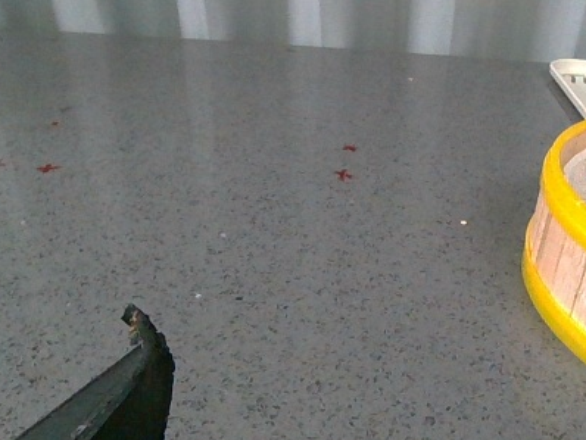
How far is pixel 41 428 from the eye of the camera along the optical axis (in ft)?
0.255

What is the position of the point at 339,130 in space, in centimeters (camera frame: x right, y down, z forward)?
(4.0, -7.6, 49.9)

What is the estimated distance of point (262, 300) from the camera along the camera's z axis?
0.299 meters

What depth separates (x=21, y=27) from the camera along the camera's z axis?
31.32 inches

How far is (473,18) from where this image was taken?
67.3 centimetres

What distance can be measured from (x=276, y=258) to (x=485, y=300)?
11.6 centimetres

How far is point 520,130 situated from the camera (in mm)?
501

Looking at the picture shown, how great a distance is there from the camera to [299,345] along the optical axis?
0.887ft

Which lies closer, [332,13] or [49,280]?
[49,280]

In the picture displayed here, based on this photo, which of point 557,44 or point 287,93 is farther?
point 557,44

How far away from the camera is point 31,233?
359 millimetres

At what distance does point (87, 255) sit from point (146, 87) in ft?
0.968

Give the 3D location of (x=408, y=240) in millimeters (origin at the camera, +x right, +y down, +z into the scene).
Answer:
(69, 12, 347)

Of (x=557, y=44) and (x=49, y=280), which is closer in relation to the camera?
(x=49, y=280)

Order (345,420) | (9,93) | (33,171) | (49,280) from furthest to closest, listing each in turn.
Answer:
(9,93)
(33,171)
(49,280)
(345,420)

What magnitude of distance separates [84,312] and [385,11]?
534 millimetres

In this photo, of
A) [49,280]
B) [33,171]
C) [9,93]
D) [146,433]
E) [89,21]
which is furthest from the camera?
[89,21]

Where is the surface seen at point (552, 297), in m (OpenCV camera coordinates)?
(0.125, 0.038, 0.270)

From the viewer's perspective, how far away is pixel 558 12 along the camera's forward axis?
0.647m

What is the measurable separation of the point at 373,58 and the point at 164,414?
656mm

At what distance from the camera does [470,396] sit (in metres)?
0.240

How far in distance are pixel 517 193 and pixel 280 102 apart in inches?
9.82

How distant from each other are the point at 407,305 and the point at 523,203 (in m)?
0.143
